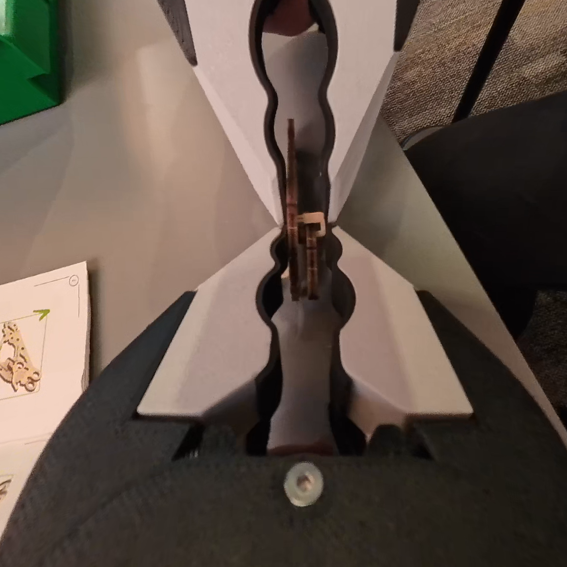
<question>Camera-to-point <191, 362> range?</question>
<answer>roughly 3.0 in</answer>
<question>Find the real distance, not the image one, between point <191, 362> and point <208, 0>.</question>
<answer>roughly 4.1 in</answer>
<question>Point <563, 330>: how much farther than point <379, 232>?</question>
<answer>roughly 21.1 in</answer>
